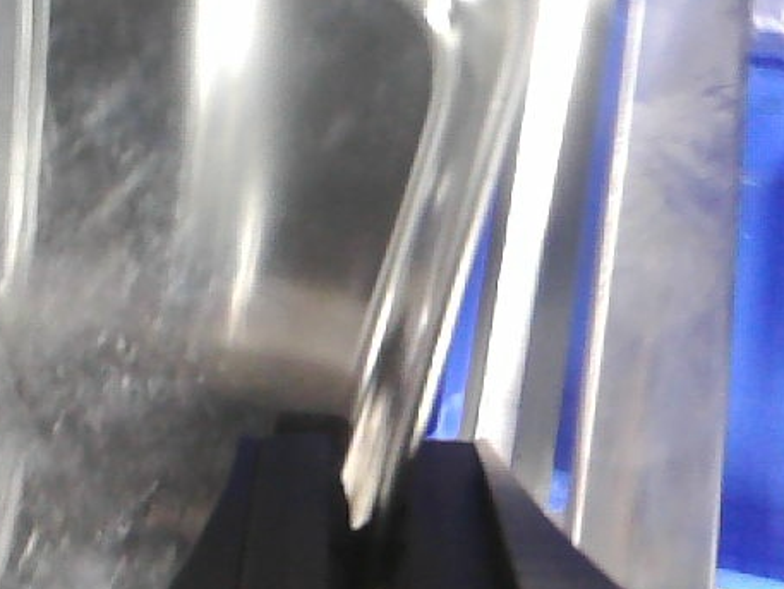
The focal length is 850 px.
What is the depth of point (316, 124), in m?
0.20
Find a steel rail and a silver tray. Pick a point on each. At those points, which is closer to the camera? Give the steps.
Steel rail: at (651, 265), depth: about 25.6 cm
Silver tray: at (138, 229), depth: about 20.2 cm
Comparison: 20.2 < 25.6
Answer: silver tray
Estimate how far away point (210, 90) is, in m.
0.20
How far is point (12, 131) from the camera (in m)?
0.21
